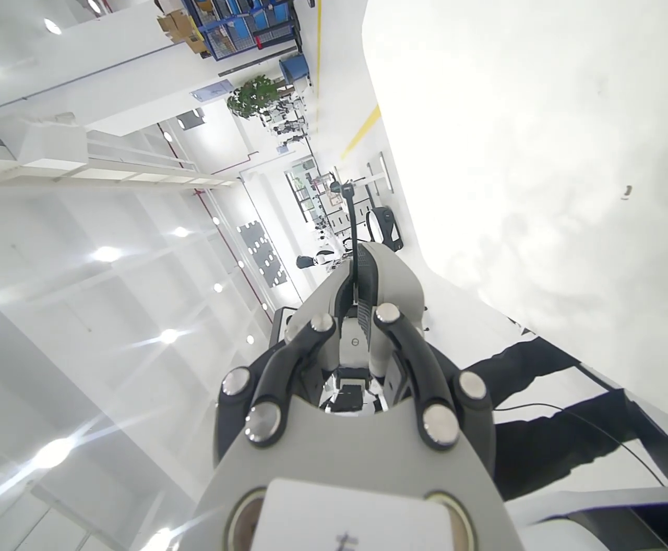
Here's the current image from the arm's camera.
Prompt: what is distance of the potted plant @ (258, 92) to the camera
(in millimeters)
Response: 4523 mm.

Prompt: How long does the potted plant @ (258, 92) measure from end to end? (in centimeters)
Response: 102.8 cm.

